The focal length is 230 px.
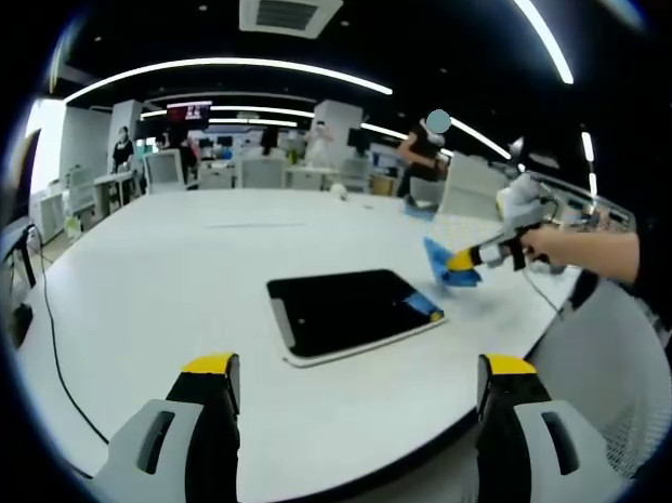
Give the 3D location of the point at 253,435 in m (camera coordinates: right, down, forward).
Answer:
(-0.069, 0.145, 0.131)

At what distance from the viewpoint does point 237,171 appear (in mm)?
1830

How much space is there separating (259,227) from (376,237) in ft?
1.045

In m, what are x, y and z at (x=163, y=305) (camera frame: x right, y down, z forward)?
(-0.238, 0.072, 0.245)

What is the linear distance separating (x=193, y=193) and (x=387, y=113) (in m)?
5.112

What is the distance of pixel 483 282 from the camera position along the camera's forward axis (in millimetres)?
442

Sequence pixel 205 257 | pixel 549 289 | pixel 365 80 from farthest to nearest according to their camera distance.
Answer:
pixel 365 80 → pixel 549 289 → pixel 205 257

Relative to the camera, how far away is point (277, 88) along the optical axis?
4188 mm

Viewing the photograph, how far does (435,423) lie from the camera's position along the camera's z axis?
6.00 inches

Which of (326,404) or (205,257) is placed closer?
(326,404)

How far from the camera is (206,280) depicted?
0.321 m

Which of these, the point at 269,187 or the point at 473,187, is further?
the point at 269,187

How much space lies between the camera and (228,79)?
3546 mm

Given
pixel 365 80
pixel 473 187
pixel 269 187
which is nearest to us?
pixel 473 187

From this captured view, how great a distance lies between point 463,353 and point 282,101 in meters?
6.092

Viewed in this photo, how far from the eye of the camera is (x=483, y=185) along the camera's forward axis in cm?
120.8

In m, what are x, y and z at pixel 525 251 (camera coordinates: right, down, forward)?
(0.282, -0.001, 0.258)

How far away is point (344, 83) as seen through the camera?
13.818ft

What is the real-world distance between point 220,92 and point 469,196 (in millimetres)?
5452

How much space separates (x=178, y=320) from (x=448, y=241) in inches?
29.83

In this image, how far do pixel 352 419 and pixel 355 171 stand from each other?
3.370 m

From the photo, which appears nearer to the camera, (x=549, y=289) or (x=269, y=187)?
(x=549, y=289)

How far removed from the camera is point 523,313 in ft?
1.091
